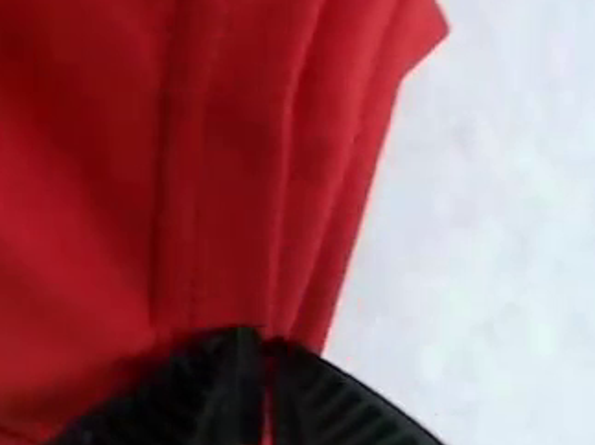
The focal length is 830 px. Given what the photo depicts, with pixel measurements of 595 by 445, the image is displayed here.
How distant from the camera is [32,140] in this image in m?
0.125

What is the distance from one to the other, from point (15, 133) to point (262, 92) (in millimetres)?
37

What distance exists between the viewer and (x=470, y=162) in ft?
0.426

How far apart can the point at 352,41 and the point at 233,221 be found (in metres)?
0.032

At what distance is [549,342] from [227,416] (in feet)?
0.178

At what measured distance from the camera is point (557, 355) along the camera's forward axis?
135 mm

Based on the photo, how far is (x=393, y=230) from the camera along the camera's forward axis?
0.431 ft

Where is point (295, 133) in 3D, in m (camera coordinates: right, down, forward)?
(0.000, -0.013, 0.123)

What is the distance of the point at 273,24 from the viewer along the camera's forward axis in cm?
12.1

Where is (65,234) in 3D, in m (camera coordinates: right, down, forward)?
(-0.035, 0.002, 0.127)

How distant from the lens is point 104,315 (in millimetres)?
129

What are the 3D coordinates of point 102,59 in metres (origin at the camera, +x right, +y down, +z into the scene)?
(-0.029, -0.024, 0.122)

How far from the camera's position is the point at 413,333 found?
0.441 ft

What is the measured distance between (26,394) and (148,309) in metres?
0.022

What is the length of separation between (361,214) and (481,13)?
0.035 meters

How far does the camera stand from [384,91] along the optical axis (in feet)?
0.415

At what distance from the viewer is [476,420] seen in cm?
13.7
